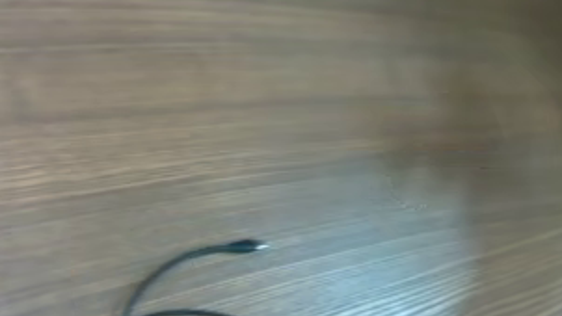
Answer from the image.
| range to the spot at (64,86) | 0.44 m. |
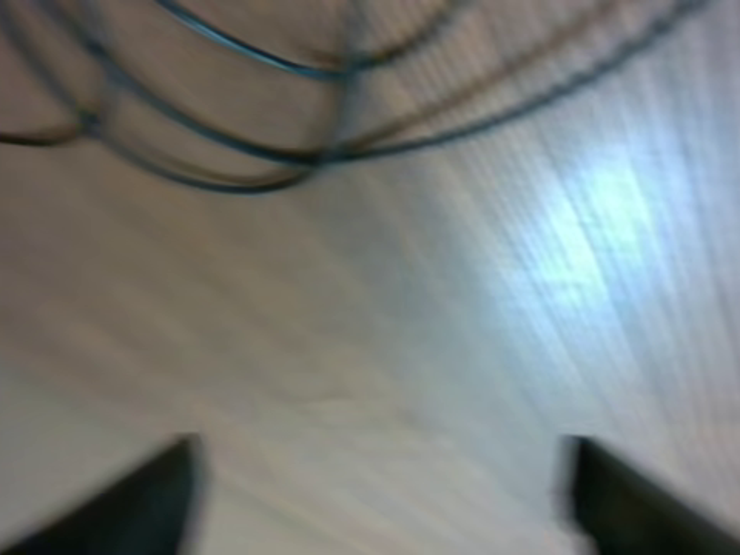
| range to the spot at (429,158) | 0.20 m. |
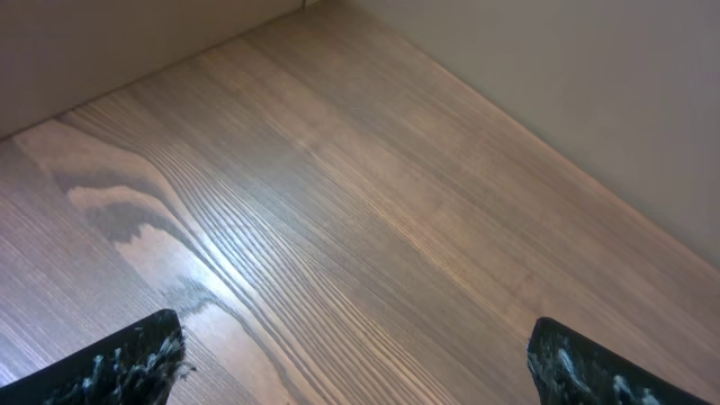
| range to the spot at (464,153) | 0.64 m. |
